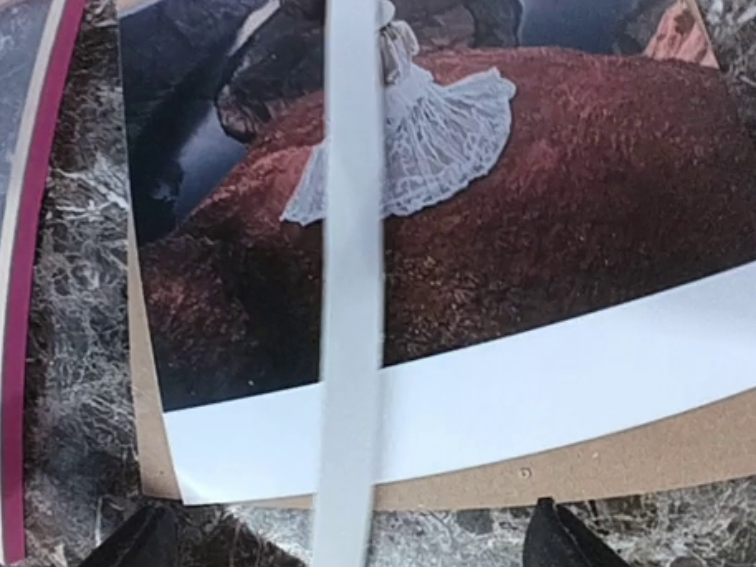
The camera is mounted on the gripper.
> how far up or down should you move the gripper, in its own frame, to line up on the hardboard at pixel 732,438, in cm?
5.9 cm down
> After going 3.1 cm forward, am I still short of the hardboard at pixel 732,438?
yes
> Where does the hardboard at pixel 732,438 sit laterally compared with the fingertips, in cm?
15.1 cm right
